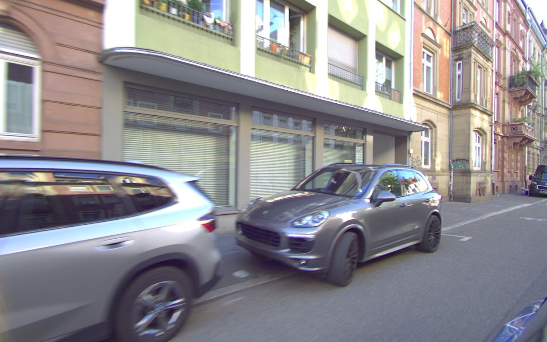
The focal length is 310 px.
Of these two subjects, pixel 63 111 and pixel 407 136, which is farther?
pixel 407 136

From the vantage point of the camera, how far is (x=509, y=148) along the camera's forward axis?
24812mm

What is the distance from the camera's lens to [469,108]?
1653 cm

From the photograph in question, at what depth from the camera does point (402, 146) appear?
1377 cm

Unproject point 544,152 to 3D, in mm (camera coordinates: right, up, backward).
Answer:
(31767, 2110, -36260)

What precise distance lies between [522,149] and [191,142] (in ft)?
104

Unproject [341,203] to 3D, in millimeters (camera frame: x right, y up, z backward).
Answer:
(950, -443, -4279)

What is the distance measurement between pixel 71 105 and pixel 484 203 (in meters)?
17.3

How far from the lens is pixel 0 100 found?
4898 mm

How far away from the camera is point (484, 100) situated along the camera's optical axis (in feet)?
59.0

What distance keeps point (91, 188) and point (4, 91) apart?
300cm

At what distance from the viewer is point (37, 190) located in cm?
217

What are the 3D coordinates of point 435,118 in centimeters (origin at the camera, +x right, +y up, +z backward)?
(821, 255, -1565)

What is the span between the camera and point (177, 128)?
703 cm

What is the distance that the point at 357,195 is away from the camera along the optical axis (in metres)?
4.77

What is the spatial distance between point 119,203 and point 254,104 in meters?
5.72

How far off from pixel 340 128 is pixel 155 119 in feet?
21.8

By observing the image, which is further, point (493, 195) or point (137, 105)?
point (493, 195)

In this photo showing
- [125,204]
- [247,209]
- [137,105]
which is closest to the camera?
[125,204]

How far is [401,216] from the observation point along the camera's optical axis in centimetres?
517

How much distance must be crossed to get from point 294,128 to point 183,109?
10.7 feet

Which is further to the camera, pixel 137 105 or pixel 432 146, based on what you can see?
pixel 432 146

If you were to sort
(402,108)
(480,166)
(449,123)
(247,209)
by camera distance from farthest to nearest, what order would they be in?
(480,166) → (449,123) → (402,108) → (247,209)
